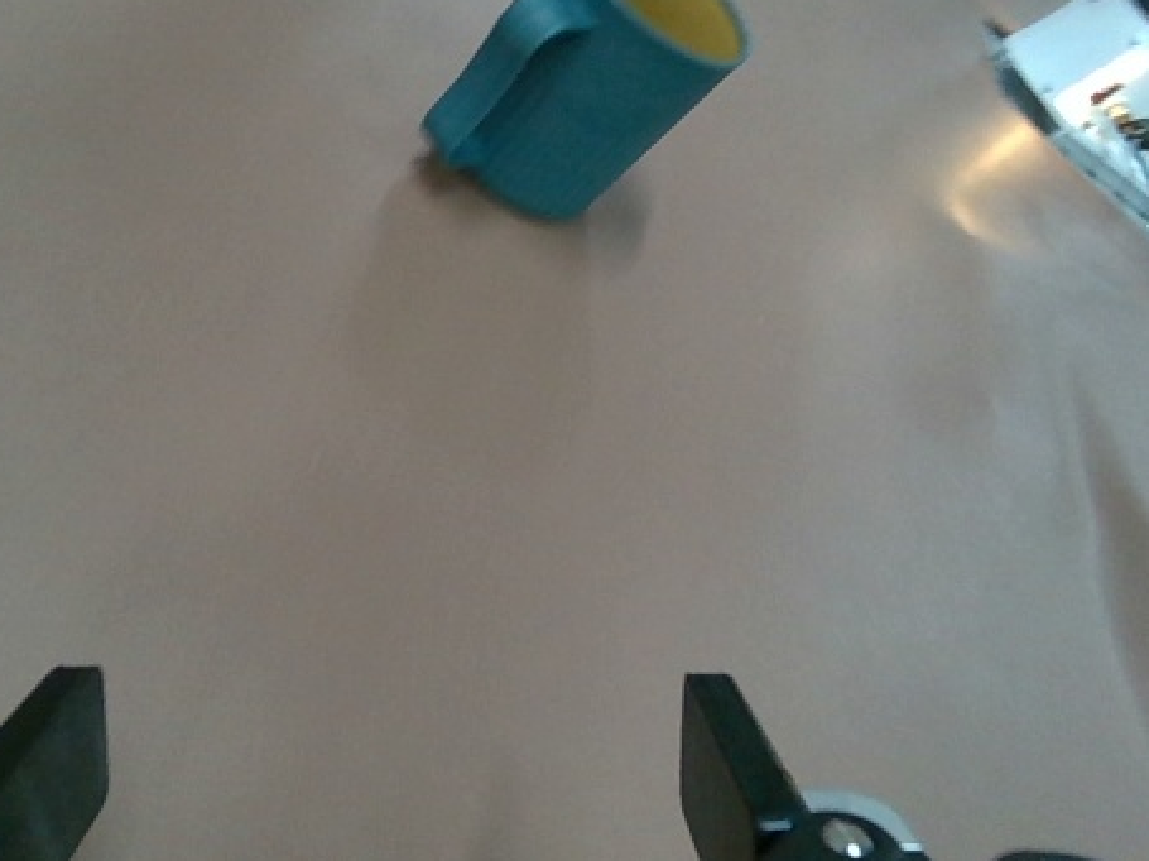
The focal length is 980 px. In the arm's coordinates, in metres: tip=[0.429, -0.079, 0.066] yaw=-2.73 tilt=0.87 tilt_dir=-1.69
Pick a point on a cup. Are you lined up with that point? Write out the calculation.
Cup: pixel (619, 31)
Spot straight below the gripper: (237, 777)
Gap right in the picture ≈ 0.072 m
Gap up in the picture ≈ 0.216 m
Picture right, in the arm's axes = (cos(yaw), sin(yaw)) = (cos(-2.73), sin(-2.73)) = (-0.916, -0.400)
Picture up, in the arm's axes = (-sin(yaw), cos(yaw)) = (0.400, -0.916)
Move = gap right · picture right + gap up · picture up = 0.072 · (-0.916, -0.400) + 0.216 · (0.400, -0.916) = (0.020, -0.227) m
New position = tip + move = (0.429, -0.079) + (0.020, -0.227) = (0.449, -0.306) m
Length of the move = √(0.020² + (-0.227)²) = 0.228 m
Lined up (within 0.02 m)? 0.228 ≥ 0.02, so no
